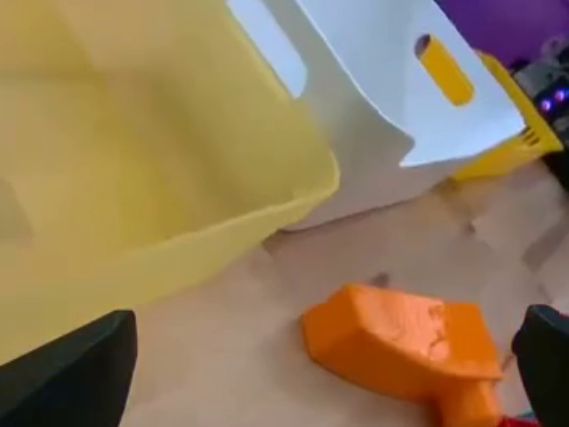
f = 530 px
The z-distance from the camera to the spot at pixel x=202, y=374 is 177 millimetres.
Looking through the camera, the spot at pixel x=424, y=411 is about 238 millimetres away.
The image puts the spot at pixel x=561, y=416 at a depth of 90 millimetres.
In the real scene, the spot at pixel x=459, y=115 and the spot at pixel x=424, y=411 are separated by 198 millimetres, point to point.
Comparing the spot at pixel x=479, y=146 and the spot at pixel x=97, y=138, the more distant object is the spot at pixel x=479, y=146.
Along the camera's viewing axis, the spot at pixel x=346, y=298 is 206 millimetres out.
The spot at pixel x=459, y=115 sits 349 millimetres from the camera.
